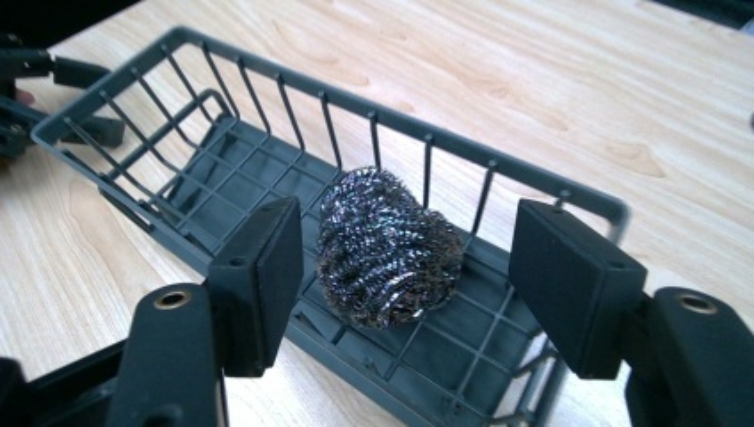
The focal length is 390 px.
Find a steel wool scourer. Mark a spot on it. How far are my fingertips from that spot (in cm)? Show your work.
Where the fingertips would meet: at (406, 235), depth ≈ 11.2 cm
Steel wool scourer: at (390, 249), depth ≈ 13.4 cm
Forward = object depth - fingertip depth = 13.4 - 11.2 = 2.2 cm
Right of the fingertips ≈ -0.4 cm
Down from the fingertips ≈ 0.6 cm
Distance = sqrt(forward^2 + right^2 + down^2) = sqrt(2.2^2 + (-0.4)^2 + 0.6^2) = 2.3 cm
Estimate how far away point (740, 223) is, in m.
0.228
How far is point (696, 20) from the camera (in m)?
0.324
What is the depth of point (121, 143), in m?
0.307
